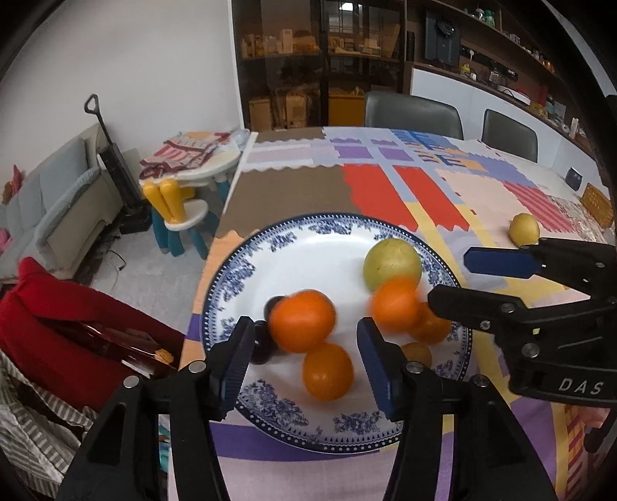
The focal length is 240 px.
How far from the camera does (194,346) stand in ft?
0.52

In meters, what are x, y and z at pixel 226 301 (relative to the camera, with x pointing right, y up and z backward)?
(-0.063, -0.032, -0.179)

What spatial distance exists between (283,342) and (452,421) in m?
0.14

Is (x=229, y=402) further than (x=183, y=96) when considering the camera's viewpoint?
No

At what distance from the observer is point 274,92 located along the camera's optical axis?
103.5 centimetres

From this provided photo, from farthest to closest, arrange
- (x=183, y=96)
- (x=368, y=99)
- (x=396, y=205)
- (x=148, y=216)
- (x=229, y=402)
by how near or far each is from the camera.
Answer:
1. (x=148, y=216)
2. (x=183, y=96)
3. (x=368, y=99)
4. (x=396, y=205)
5. (x=229, y=402)

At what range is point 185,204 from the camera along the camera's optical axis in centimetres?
114.0

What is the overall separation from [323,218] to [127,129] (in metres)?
1.80

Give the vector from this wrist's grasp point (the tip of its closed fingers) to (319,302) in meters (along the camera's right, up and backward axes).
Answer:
(0.009, 0.011, -0.008)

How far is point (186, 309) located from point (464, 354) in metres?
1.15

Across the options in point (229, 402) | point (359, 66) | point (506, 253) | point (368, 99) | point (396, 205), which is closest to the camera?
point (229, 402)

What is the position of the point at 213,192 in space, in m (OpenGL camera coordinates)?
(-0.517, 0.395, -1.226)

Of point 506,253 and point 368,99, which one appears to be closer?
point 506,253

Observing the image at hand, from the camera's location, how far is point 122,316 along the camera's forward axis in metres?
0.25

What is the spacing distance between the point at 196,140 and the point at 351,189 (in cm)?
124.5

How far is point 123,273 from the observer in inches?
47.13

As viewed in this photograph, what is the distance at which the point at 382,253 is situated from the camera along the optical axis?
0.17m

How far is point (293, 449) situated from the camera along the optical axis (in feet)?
0.38

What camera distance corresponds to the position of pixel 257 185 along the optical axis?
33.1cm

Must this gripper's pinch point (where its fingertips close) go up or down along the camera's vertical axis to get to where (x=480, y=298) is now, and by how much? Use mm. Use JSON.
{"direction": "up", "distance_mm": 18}

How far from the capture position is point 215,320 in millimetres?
166

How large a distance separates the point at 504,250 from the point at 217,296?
0.21 meters

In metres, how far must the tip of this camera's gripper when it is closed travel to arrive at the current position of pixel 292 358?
0.04

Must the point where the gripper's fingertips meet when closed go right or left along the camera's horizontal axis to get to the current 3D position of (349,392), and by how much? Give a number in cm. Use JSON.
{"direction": "right", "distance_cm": 2.9}

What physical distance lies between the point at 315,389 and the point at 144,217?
71.05 inches

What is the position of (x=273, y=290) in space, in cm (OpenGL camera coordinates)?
(-2.7, -2.3, -19.7)

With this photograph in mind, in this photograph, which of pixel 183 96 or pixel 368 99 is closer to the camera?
pixel 368 99
